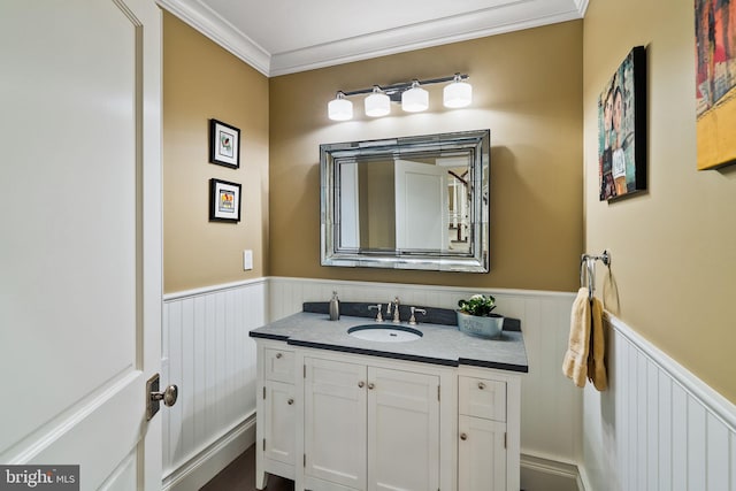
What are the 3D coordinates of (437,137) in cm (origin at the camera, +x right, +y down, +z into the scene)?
(40, -62, 203)

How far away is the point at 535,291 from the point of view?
74.7 inches

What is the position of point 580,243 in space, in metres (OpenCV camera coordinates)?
(1.09, -0.01, 1.82)

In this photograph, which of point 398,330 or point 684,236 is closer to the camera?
point 684,236

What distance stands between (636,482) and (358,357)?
1046mm

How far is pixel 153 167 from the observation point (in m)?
0.86

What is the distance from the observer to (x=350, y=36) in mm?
2131

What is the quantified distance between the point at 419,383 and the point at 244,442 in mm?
1354

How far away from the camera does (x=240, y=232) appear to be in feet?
7.25

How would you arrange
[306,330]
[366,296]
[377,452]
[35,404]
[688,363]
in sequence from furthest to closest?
[366,296] → [306,330] → [377,452] → [688,363] → [35,404]

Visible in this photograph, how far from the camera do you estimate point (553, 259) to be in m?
1.87

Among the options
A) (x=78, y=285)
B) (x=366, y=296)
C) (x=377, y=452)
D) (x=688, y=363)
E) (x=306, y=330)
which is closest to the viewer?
(x=78, y=285)

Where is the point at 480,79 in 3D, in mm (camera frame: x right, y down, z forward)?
(629, -928, 1984)

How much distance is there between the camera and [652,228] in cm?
98

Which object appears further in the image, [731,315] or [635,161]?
[635,161]

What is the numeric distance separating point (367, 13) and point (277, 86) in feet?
2.80

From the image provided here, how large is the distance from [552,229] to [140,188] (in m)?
1.83

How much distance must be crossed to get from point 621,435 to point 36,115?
1711 millimetres

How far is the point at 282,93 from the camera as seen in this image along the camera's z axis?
2.46 m

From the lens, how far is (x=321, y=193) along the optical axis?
2.30 metres

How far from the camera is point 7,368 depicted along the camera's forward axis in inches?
18.3

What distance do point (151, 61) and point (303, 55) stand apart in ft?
5.46

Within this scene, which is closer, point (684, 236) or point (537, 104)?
point (684, 236)
